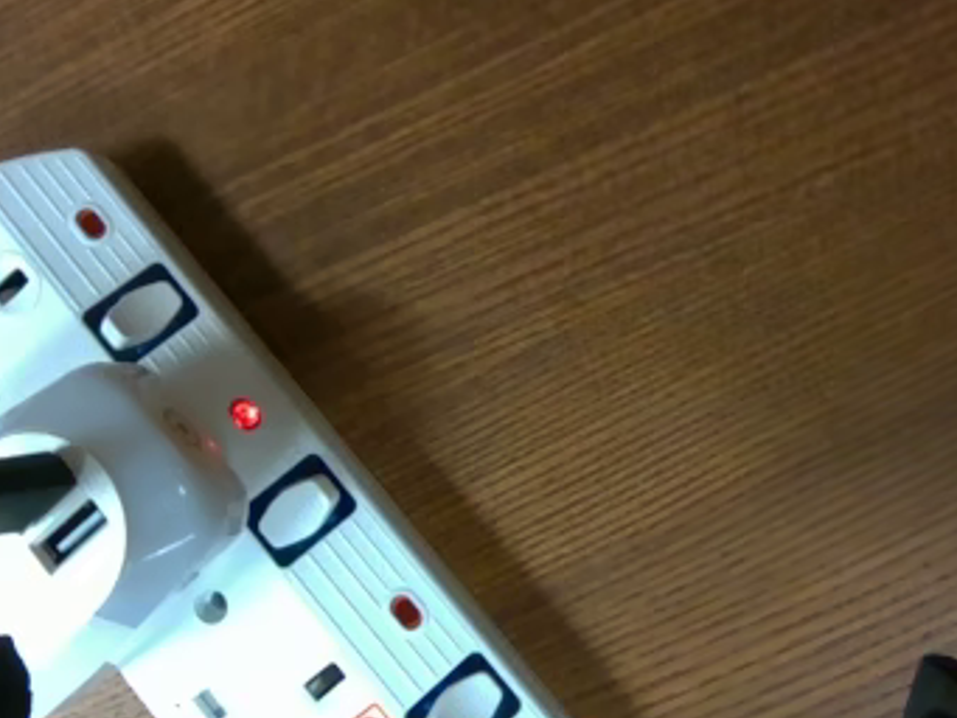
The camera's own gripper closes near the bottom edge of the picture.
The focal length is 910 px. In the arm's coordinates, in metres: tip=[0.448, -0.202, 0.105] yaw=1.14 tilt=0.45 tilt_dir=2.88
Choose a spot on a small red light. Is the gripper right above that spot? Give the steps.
Small red light: at (408, 615)
Where the gripper would land: (508, 522)
Error right in the image ≈ -0.021 m
Error up in the image ≈ -0.017 m
Image right, in the arm's axes = (cos(yaw), sin(yaw)) = (cos(1.14), sin(1.14)) = (0.418, 0.909)
Image up, in the arm's axes = (-sin(yaw), cos(yaw)) = (-0.909, 0.418)
Move = error right · image right + error up · image up = -0.021 · (0.418, 0.909) + (-0.017) · (-0.909, 0.418) = (0.007, -0.026) m
Goal = tip + move = (0.448, -0.202) + (0.007, -0.026) = (0.455, -0.228) m
Distance to move = √(0.007² + (-0.026)²) = 0.027 m
Lined up (within 0.02 m)? 0.027 ≥ 0.02, so no
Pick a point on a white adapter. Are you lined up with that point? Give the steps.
White adapter: at (228, 573)
Where the gripper would land: (508, 522)
Error right in the image ≈ -0.058 m
Error up in the image ≈ -0.009 m
Image right, in the arm's axes = (cos(yaw), sin(yaw)) = (cos(1.14), sin(1.14)) = (0.418, 0.909)
Image up, in the arm's axes = (-sin(yaw), cos(yaw)) = (-0.909, 0.418)
Move = error right · image right + error up · image up = -0.058 · (0.418, 0.909) + (-0.009) · (-0.909, 0.418) = (-0.016, -0.056) m
Goal = tip + move = (0.448, -0.202) + (-0.016, -0.056) = (0.432, -0.258) m
Distance to move = √((-0.016)² + (-0.056)²) = 0.058 m
Lined up (within 0.02 m)? 0.058 ≥ 0.02, so no
